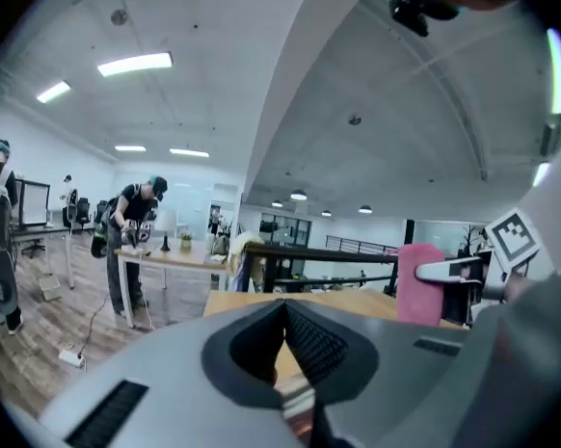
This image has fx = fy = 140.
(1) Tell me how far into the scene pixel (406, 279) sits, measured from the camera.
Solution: 0.2 m.
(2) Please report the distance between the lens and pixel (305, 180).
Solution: 5.8 m.
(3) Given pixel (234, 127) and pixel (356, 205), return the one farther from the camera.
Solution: Pixel (356, 205).
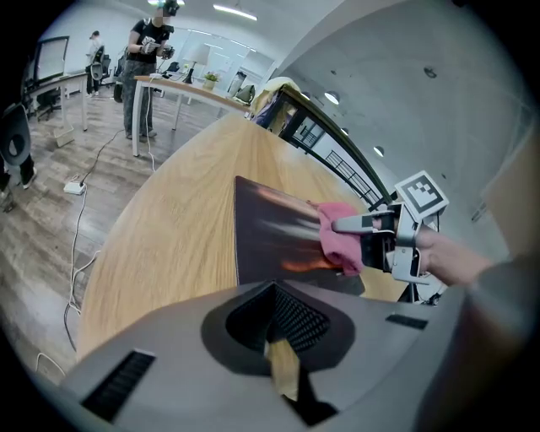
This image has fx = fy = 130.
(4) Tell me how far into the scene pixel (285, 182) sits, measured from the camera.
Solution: 0.3 m.
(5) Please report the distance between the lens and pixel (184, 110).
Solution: 2.0 m.
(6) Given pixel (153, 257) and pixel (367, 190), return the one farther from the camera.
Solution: Pixel (367, 190).
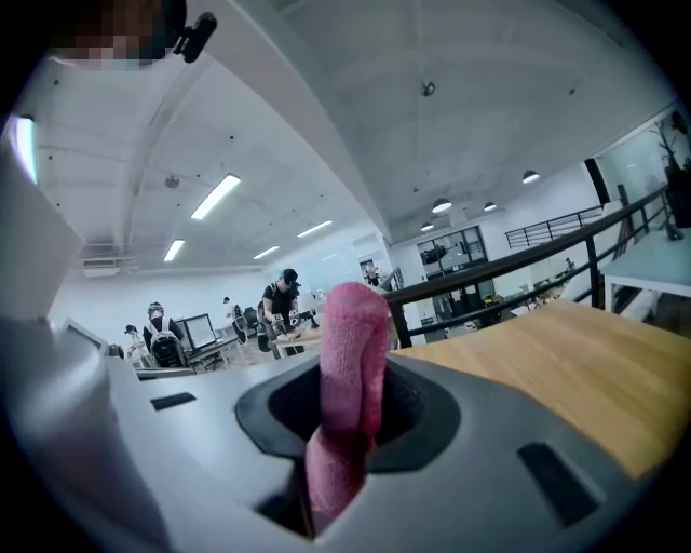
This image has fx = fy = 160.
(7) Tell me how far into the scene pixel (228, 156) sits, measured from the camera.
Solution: 2.0 m.
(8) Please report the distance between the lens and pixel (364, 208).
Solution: 2.6 m.
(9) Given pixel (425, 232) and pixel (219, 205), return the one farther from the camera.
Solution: Pixel (425, 232).
